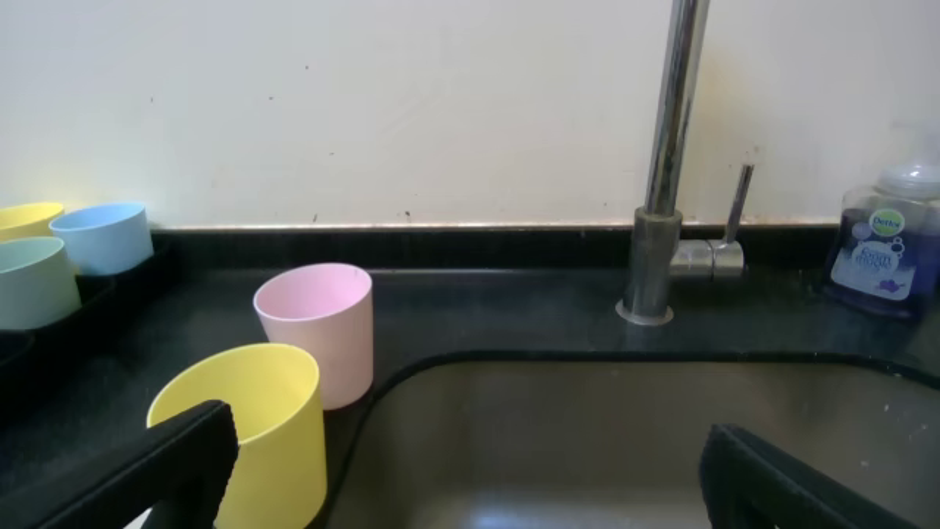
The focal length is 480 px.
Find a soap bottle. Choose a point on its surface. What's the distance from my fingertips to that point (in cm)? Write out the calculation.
Where the fingertips would meet: at (469, 439), depth ≈ 9.7 cm
Soap bottle: at (884, 243), depth ≈ 42.1 cm
Forward = object depth − fingertip depth = 42.1 − 9.7 = 32.4 cm
Right of the fingertips ≈ 36.7 cm
Down from the fingertips ≈ -5.7 cm
Distance = √(forward² + right² + down²) = √(32.4² + 36.7² + (-5.7)²) = 49.3 cm
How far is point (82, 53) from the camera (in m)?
0.47
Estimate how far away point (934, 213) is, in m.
0.40
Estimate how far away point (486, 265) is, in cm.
52.3
